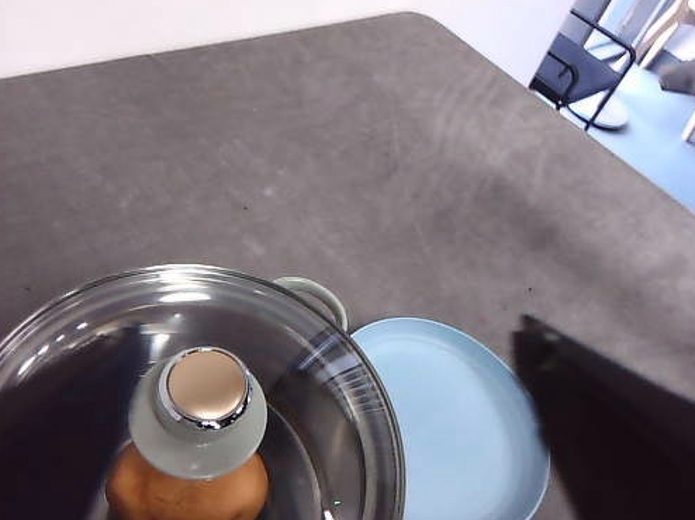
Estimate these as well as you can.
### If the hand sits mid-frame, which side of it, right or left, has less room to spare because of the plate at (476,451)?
Right

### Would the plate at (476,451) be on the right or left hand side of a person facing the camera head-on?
Left

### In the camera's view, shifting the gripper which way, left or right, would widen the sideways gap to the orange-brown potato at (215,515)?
Right

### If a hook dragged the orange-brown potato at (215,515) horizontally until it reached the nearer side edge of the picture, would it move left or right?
Left

